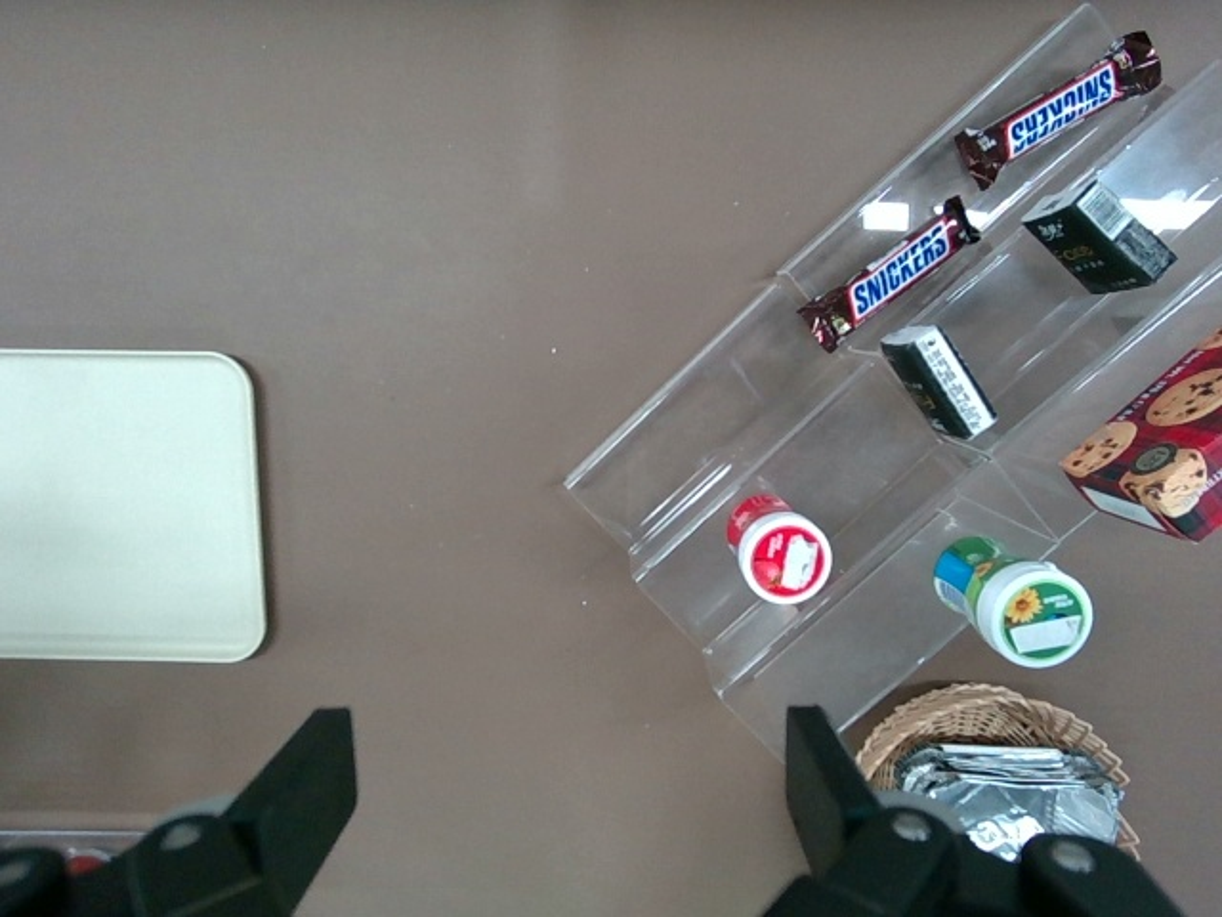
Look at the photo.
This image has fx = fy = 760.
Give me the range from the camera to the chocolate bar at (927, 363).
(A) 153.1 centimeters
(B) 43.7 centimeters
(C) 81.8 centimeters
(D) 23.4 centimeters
(B)
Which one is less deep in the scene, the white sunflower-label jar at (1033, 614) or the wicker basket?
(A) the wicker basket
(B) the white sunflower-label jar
(B)
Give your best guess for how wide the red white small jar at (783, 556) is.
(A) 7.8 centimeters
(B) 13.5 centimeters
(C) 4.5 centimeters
(C)
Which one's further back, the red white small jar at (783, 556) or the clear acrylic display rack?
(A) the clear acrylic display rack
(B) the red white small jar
(A)
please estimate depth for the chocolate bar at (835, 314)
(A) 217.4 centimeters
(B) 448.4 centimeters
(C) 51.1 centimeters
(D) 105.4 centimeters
(C)
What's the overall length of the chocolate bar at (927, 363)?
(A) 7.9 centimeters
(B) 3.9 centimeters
(A)
